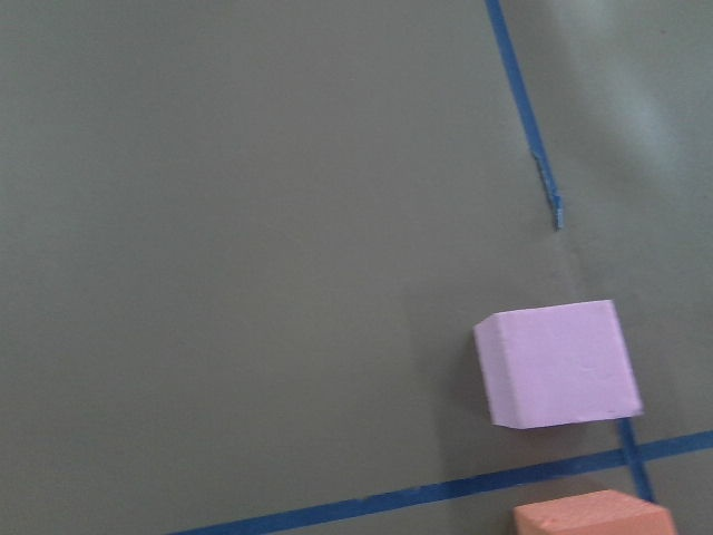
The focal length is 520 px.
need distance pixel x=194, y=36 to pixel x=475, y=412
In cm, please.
32
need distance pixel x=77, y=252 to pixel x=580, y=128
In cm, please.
35
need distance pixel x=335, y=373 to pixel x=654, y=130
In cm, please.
28
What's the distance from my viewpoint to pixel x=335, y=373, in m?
0.32
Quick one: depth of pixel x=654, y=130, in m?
0.36
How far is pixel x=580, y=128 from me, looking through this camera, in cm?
36
